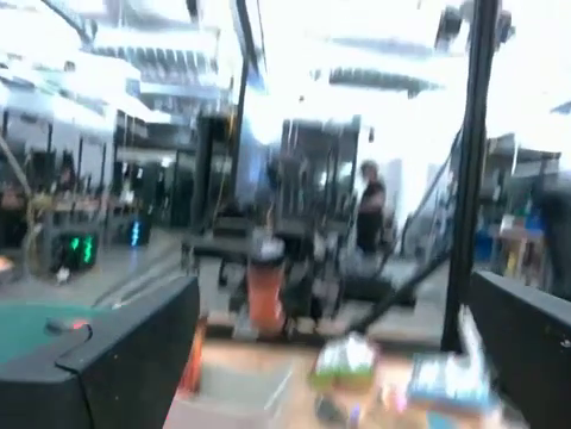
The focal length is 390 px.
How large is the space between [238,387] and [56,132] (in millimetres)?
5286

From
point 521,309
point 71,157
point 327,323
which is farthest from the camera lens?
point 71,157

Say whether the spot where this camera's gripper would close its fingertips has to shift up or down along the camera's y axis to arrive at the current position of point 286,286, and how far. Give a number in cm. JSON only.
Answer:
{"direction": "down", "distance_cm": 7.5}

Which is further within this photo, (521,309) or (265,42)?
(265,42)

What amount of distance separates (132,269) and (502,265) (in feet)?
15.439

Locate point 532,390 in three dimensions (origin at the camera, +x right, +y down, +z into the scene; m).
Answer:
(0.053, 0.038, 0.081)

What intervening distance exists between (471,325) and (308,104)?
417.8cm

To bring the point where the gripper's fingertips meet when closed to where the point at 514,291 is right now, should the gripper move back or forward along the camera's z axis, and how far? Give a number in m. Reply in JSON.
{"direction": "back", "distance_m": 0.022}

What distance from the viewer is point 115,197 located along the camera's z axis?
5.339m

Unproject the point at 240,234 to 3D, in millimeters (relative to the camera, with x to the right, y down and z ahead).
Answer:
(-143, 63, 1246)

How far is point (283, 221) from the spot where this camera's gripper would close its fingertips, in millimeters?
491

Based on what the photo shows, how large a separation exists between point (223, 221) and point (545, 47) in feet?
13.860

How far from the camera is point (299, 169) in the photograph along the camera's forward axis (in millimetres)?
760

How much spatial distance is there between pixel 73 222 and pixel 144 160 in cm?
120.9

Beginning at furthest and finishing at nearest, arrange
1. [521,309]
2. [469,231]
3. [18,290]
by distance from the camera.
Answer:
[18,290]
[469,231]
[521,309]

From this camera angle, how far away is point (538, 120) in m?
4.264

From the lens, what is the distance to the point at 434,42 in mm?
4206

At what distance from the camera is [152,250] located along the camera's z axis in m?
5.426

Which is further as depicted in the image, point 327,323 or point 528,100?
point 528,100

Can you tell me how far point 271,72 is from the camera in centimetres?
447.1

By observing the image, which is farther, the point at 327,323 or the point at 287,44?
the point at 287,44

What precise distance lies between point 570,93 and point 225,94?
13.515 ft

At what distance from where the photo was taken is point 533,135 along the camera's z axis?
4318 millimetres

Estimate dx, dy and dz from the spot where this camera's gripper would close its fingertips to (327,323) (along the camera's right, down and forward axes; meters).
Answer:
(0.084, 0.228, 0.767)

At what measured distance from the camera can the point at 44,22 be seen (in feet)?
15.091

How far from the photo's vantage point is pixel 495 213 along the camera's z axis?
4677mm

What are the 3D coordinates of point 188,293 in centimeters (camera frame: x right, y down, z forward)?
(-2.5, 2.0, 9.9)
